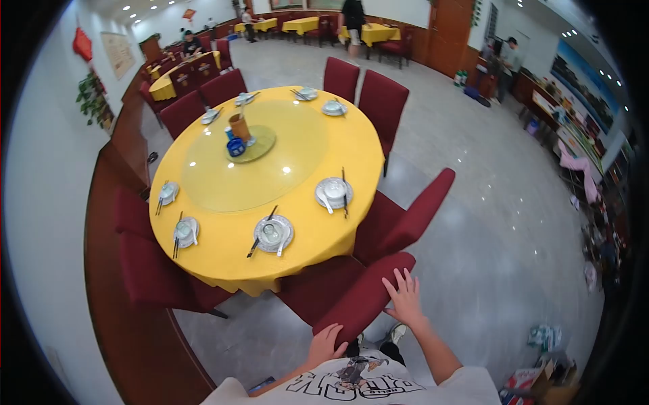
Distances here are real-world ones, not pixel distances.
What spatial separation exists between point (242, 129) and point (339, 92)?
917 mm

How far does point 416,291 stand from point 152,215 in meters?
1.414

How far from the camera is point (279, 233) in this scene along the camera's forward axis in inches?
33.06

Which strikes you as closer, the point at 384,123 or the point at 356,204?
the point at 356,204

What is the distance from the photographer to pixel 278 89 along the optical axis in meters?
1.589

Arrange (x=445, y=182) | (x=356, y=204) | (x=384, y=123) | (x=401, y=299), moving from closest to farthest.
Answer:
(x=401, y=299) → (x=445, y=182) → (x=356, y=204) → (x=384, y=123)

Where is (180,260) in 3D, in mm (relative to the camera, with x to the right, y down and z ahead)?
(-712, 300, 808)

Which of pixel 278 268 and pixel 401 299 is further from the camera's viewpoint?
pixel 278 268

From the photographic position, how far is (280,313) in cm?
134.1

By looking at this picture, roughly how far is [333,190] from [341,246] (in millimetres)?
253

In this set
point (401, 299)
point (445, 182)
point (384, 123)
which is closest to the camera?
point (401, 299)

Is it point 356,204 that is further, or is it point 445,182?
point 356,204

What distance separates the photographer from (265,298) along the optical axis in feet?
4.494

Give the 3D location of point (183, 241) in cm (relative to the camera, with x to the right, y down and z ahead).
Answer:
(-71.0, 21.1, 84.5)

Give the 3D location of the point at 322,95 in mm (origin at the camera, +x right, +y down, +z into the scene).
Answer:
(-30, -818, 1495)

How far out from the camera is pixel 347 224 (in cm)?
89.1

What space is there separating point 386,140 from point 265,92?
1100 mm

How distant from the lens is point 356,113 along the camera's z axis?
131.3 cm

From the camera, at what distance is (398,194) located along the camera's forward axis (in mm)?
2101

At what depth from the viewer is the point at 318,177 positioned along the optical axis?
1047mm

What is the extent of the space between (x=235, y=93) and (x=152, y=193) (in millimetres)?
1230

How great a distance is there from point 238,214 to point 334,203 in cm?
45.5

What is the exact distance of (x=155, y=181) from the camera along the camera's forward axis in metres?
1.129
